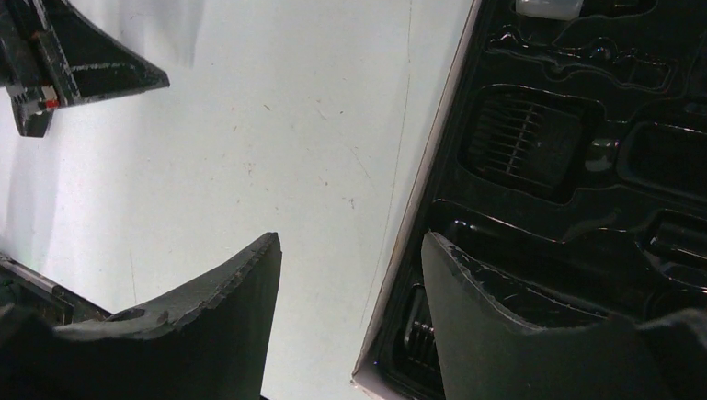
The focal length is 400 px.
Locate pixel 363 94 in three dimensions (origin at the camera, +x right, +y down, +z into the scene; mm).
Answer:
(7, -78, 292)

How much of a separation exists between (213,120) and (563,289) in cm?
29.9

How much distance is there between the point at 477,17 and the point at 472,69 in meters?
0.026

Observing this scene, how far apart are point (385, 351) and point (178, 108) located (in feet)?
0.937

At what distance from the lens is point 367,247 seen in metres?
0.296

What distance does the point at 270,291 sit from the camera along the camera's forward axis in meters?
0.130

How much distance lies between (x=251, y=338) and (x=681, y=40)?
215mm

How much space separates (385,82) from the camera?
0.284 m

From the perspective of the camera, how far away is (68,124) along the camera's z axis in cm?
43.5

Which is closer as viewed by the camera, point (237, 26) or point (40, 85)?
point (40, 85)

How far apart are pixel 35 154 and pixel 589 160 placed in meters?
0.564

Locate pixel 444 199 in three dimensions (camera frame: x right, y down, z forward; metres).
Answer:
(0.050, -0.001, 0.220)

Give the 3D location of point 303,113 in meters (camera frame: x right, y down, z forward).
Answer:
(-0.040, -0.069, 0.313)

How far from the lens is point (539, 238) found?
20.3cm

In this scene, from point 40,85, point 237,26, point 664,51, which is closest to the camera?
point 664,51

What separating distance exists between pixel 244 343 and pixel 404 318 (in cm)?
14.9

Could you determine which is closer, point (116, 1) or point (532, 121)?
point (532, 121)

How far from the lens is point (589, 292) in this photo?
0.643 ft

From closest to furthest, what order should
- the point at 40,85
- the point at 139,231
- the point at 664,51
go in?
the point at 664,51 → the point at 40,85 → the point at 139,231

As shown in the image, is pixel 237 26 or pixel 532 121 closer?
pixel 532 121

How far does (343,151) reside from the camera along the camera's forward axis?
300 millimetres

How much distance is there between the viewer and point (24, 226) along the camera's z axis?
18.82 inches

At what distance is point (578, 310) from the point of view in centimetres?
19.7
